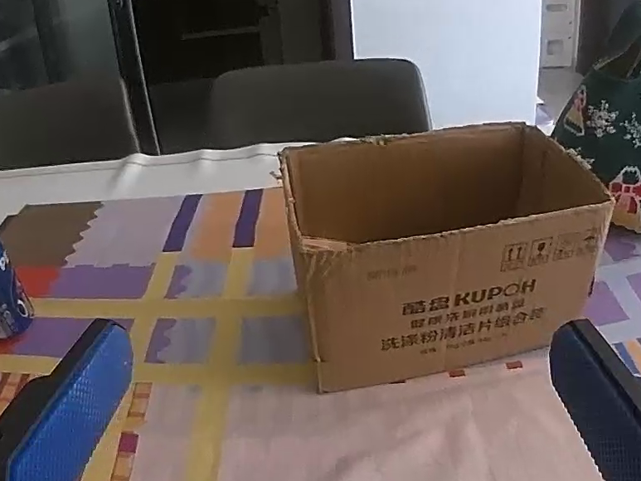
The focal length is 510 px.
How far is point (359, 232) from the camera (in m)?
0.48
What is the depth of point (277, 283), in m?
0.51
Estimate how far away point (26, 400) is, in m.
0.07
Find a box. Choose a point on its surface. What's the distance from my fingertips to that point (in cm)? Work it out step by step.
Where the fingertips would meet: pixel (340, 311), depth ≈ 13.1 cm
Box: pixel (447, 254), depth ≈ 32.0 cm
Forward = object depth − fingertip depth = 32.0 − 13.1 = 18.9 cm
Right of the fingertips ≈ 6.9 cm
Down from the fingertips ≈ 1.4 cm
Straight-line distance = √(forward² + right² + down²) = √(18.9² + 6.9² + 1.4²) = 20.2 cm
